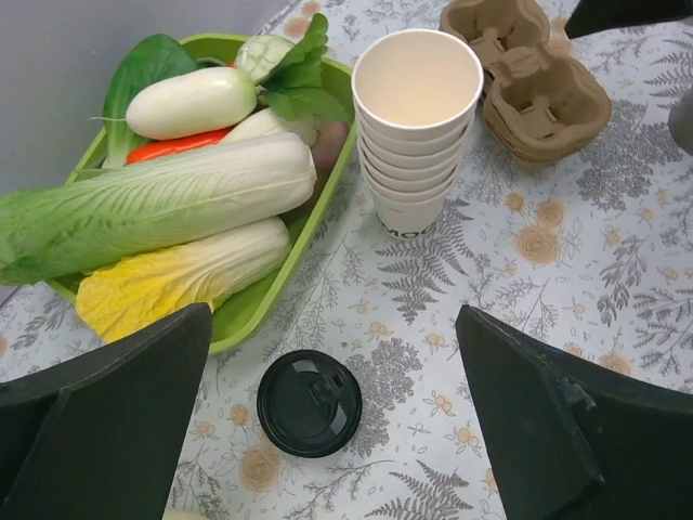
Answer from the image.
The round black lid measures 9.7 cm across.
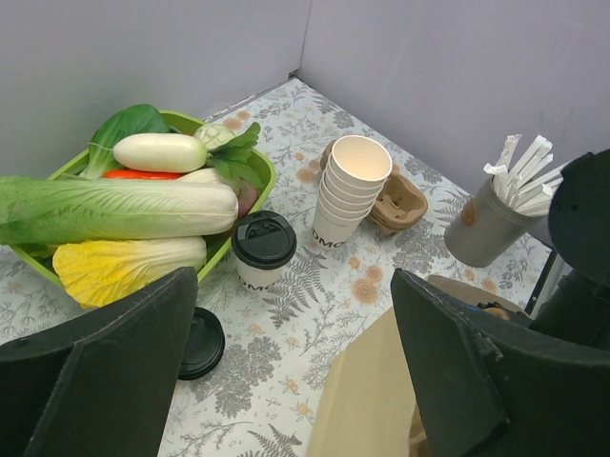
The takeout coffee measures 8.5 cm across.
